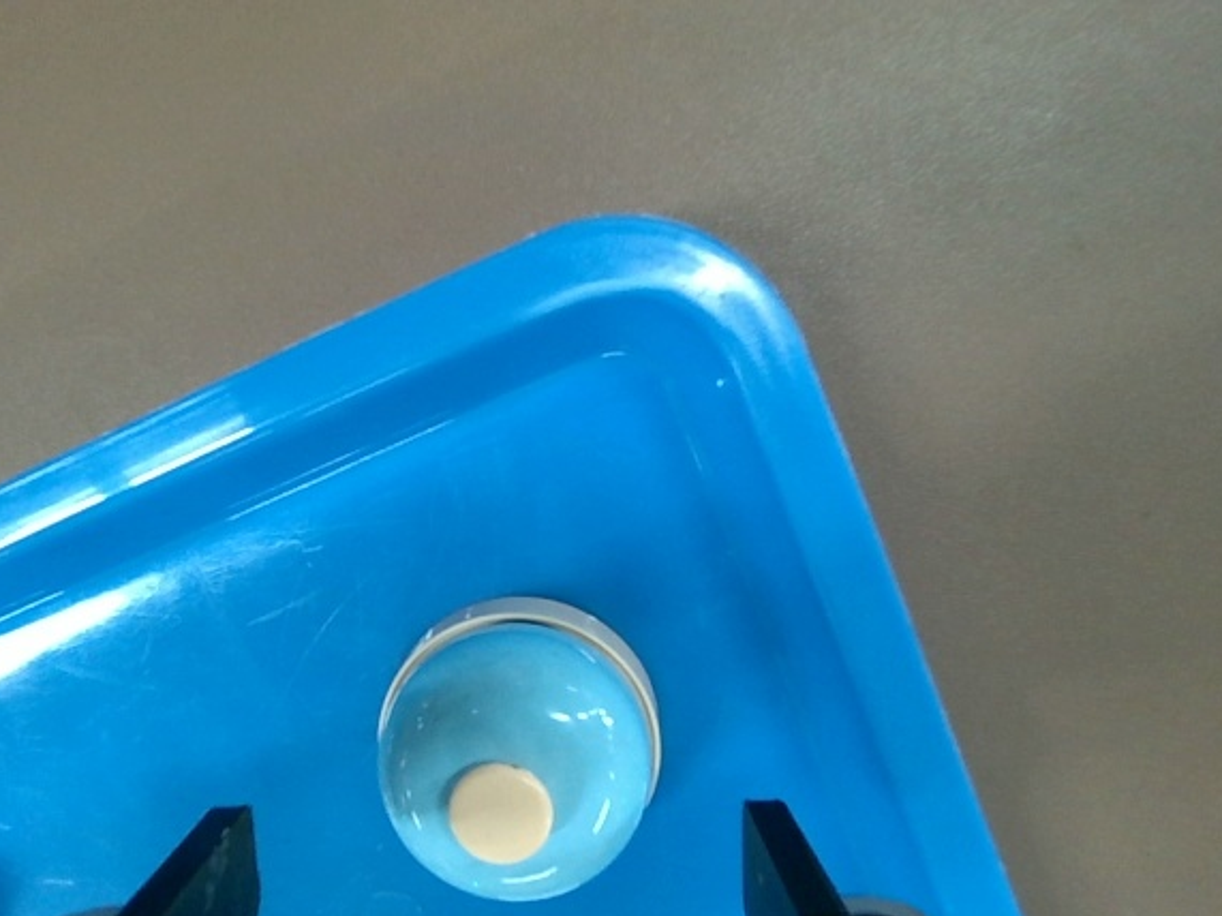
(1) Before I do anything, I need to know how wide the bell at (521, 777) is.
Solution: roughly 6.0 centimeters
